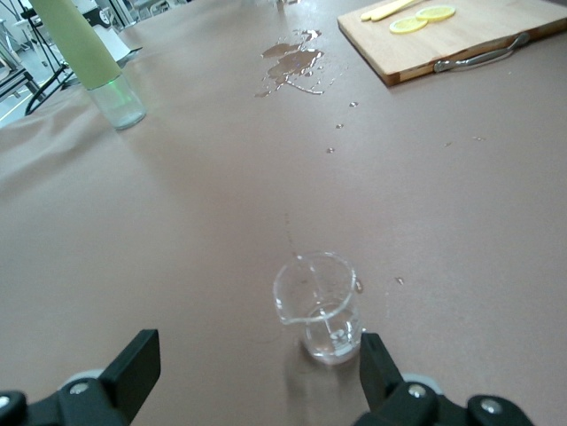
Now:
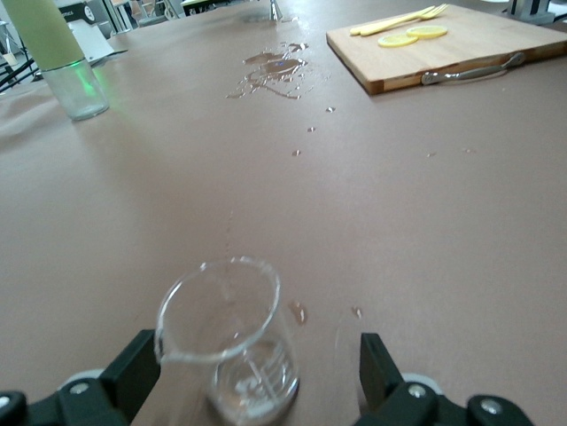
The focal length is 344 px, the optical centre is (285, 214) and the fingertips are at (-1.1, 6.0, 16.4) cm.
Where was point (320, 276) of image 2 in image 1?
[367, 256]
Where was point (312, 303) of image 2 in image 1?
[365, 276]
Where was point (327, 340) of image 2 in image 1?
[381, 302]
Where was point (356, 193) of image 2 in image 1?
[387, 185]
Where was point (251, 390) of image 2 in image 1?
[339, 338]
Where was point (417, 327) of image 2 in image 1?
[445, 288]
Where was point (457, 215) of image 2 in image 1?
[472, 199]
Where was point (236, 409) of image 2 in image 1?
[326, 352]
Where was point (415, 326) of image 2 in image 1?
[444, 287]
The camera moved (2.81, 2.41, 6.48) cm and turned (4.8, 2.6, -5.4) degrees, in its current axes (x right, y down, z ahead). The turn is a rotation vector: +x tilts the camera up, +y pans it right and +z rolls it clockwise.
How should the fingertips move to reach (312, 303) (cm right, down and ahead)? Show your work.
In image 1: (365, 276)
Lens distortion: small
Without the rotation = (365, 276) rotated by (-4.8, -2.6, 5.4) degrees = (343, 312)
Disparity in x = 343 - 312 = 31 px
Pixels from centre = 343 - 285 = 58 px
Depth = (focal length * move right - pixels from centre * move ahead) / disparity = (344 * 2.81 - 58 * 6.48) / 31 = (966.64 - 375.84) / 31 = 590.8 / 31 = 19.1 cm
Right of the camera = (x - centre x) * depth / focal length = (312 - 285) * 19.1 / 344 = 1.5 cm
Down from the camera = (y - centre y) * depth / focal length = (303 - 214) * 19.1 / 344 = 4.9 cm
Offset = (right, down, depth) - fingertips = (1.5, 4.9, 19.1) - (-1.1, 6.0, 16.4) = (2.6, -1.1, 2.7) cm
Between the fingers? no
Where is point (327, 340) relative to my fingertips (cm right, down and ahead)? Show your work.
In image 1: (381, 302)
Lens distortion: small
Without the rotation = (381, 302) rotated by (-4.8, -2.6, 5.4) degrees = (357, 340)
Disparity in x = 357 - 327 = 30 px
Pixels from centre = 357 - 285 = 72 px
Depth = (focal length * move right - pixels from centre * move ahead) / disparity = (344 * 2.81 - 72 * 6.48) / 30 = (966.64 - 466.56) / 30 = 500.08 / 30 = 16.7 cm
Right of the camera = (x - centre x) * depth / focal length = (327 - 285) * 16.7 / 344 = 2.0 cm
Down from the camera = (y - centre y) * depth / focal length = (340 - 214) * 16.7 / 344 = 6.1 cm
Offset = (right, down, depth) - fingertips = (2.0, 6.1, 16.7) - (-1.1, 6.0, 16.4) = (3.1, 0.1, 0.3) cm
Between the fingers? maybe
